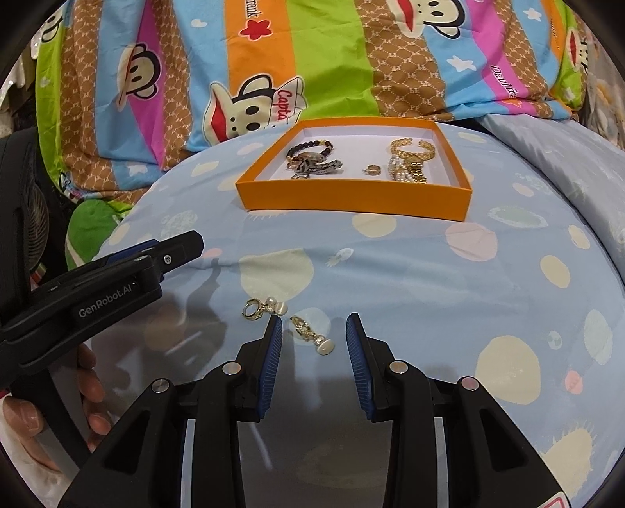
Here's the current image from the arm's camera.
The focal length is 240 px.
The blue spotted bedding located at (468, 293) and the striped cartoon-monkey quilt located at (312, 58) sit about 472 mm from each other.
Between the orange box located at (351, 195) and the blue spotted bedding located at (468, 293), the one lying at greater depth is the orange box.
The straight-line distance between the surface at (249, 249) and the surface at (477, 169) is 272 mm.
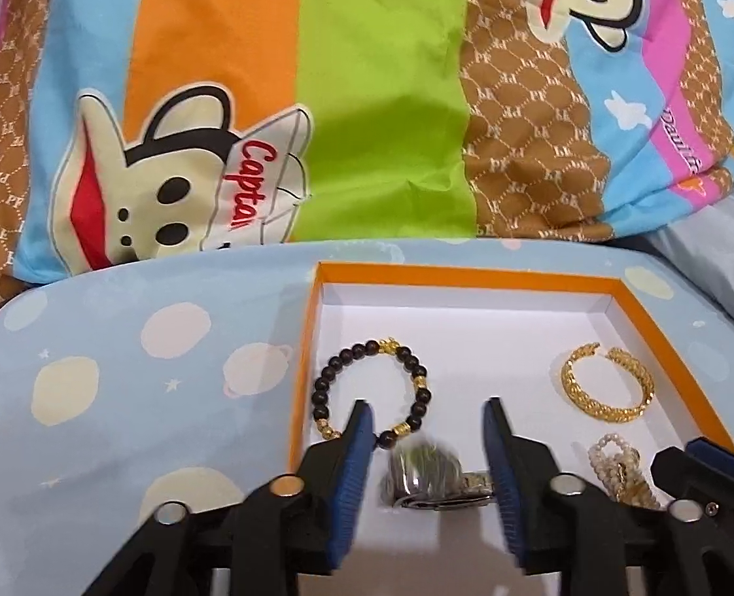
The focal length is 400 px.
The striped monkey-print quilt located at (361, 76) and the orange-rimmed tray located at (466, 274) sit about 175 mm from each other.
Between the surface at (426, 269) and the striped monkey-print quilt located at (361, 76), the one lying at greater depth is the striped monkey-print quilt located at (361, 76).
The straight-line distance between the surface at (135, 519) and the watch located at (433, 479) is 130 mm.
